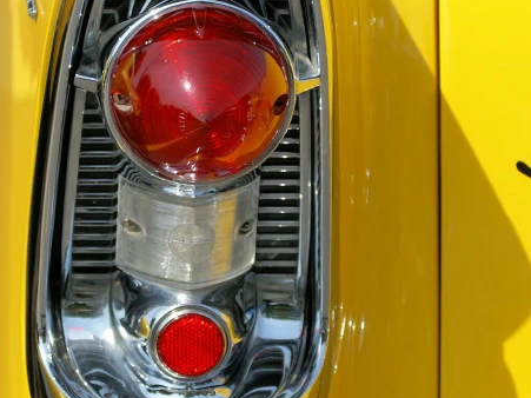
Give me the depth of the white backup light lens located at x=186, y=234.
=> around 0.813 m
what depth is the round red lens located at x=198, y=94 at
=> around 0.777 m
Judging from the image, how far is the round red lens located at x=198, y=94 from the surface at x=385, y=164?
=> around 0.135 m
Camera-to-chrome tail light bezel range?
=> around 0.806 m
